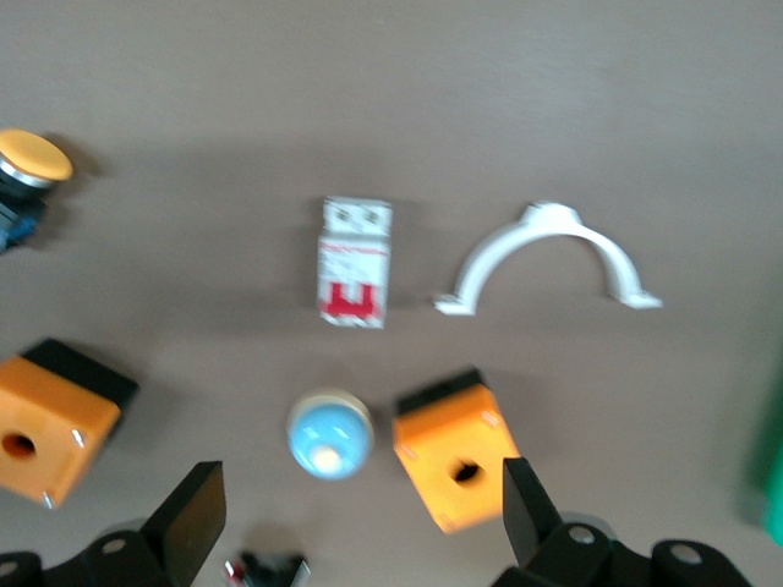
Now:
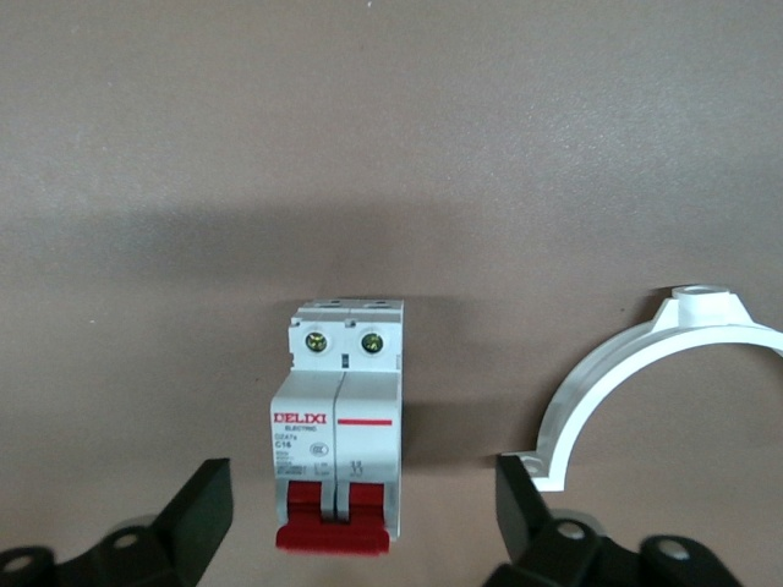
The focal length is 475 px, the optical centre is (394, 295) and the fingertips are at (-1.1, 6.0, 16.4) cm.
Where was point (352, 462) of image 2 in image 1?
[364, 274]
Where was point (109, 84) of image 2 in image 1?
[215, 52]
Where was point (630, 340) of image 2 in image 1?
[510, 230]
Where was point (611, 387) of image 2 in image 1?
[500, 256]
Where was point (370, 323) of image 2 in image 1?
[372, 207]
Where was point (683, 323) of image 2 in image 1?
[540, 221]
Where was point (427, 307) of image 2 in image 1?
[400, 206]
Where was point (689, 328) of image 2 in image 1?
[544, 224]
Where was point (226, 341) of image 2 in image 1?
[278, 220]
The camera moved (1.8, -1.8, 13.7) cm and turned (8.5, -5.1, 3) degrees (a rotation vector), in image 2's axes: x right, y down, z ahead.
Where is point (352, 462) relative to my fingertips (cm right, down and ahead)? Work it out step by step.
In image 1: (364, 274)
Lens distortion: small
Corrected for the turn = (364, 274) rotated by (-8.5, 5.1, -3) degrees = (407, 345)
Disparity in y = 345 - 462 = -117 px
Pixels from centre = 345 - 295 = 50 px
Depth = (focal length * move down - pixels from centre * move ahead) / disparity = (475 * (-1.8) - 50 * 13.7) / (-117) = (-855 - 685) / (-117) = -1540 / (-117) = 13.2 cm
Right of the camera = (x - centre x) * depth / focal length = (352 - 394) * 13.2 / 475 = -1.2 cm
Down from the camera = (y - centre y) * depth / focal length = (462 - 295) * 13.2 / 475 = 4.6 cm
Offset = (right, down, depth) - fingertips = (-1.2, 4.6, 13.2) - (-1.1, 6.0, 16.4) = (-0.1, -1.4, -3.2) cm
Between the fingers? maybe
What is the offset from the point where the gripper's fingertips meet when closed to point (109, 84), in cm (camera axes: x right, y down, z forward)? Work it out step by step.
In image 1: (215, 52)
Lens distortion: small
Corrected for the turn = (215, 52) rotated by (-8.5, 5.1, -3) degrees = (261, 148)
Disparity in x = 261 - 109 = 152 px
Pixels from centre = 261 - 394 = -133 px
Depth = (focal length * move right - pixels from centre * move ahead) / disparity = (475 * 1.8 - (-133) * 13.7) / 152 = (855 - (-1822.1)) / 152 = 2677.1 / 152 = 17.6 cm
Right of the camera ≈ -10.7 cm
Down from the camera ≈ -7.9 cm
Offset = (right, down, depth) - fingertips = (-10.7, -7.9, 17.6) - (-1.1, 6.0, 16.4) = (-9.6, -13.9, 1.2) cm
Between the fingers? no
